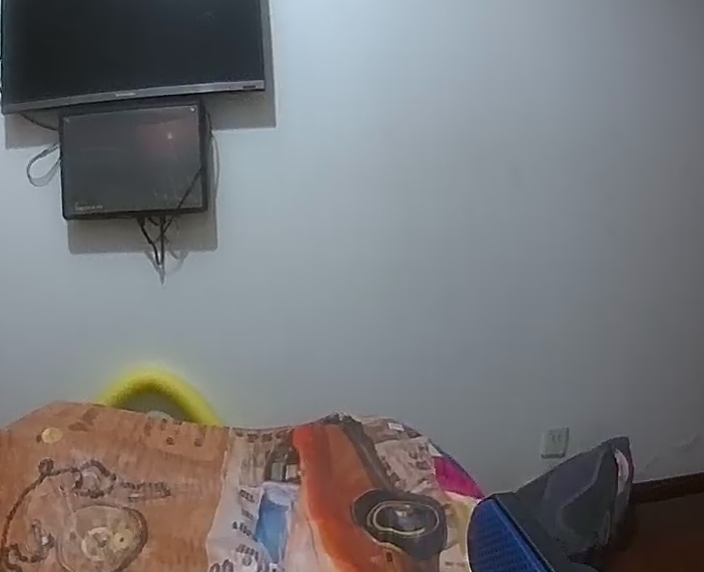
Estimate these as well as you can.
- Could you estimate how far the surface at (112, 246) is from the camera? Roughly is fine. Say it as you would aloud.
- one hundred fifty-eight centimetres
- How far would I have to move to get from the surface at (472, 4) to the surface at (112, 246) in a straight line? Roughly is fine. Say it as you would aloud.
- one hundred twenty-four centimetres
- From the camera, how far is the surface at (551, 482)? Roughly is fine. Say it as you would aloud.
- one hundred sixty centimetres
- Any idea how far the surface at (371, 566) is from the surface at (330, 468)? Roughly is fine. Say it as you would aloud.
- twenty-two centimetres
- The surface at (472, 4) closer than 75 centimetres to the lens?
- no
